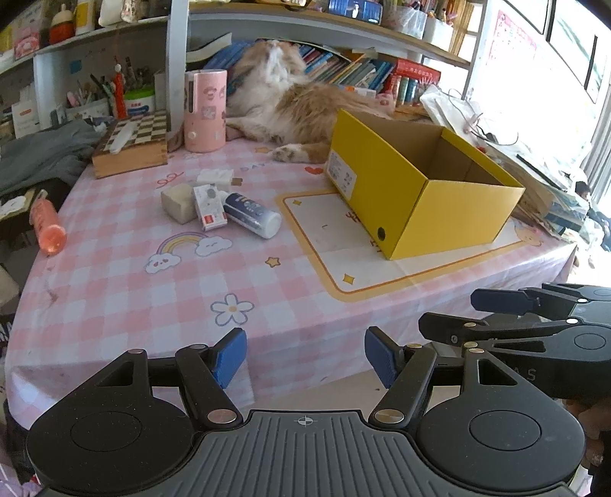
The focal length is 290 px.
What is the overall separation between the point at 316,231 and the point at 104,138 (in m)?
0.483

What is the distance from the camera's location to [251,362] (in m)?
0.260

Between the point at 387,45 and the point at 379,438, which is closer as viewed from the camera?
the point at 379,438

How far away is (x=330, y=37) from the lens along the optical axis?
0.717 metres

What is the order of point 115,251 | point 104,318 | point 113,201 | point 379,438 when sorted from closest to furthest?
point 379,438 → point 104,318 → point 115,251 → point 113,201

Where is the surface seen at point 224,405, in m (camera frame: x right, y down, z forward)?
(-0.021, 0.036, 0.063)

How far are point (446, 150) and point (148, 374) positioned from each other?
56.5 centimetres

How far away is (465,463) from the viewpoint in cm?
4.0

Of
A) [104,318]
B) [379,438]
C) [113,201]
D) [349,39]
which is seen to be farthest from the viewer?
[349,39]

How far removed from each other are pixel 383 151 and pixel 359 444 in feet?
1.055

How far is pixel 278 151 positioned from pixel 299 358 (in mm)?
368

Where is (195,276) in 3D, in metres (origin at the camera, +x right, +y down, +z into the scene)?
(-0.114, 0.013, 0.278)

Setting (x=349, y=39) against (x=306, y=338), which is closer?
(x=306, y=338)

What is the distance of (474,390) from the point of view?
6.4 cm

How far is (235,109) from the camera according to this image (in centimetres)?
56.5

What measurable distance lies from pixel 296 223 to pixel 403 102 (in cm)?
78.8

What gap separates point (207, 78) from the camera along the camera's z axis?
40.4 centimetres

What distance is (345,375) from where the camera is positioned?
0.378 meters

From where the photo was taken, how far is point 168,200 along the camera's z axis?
32.9 centimetres

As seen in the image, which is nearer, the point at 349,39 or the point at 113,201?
the point at 113,201

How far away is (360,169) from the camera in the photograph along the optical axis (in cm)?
36.6

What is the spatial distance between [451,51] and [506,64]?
2.505 feet

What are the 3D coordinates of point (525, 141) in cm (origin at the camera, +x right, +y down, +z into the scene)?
(141.1, -78.7, 131.6)
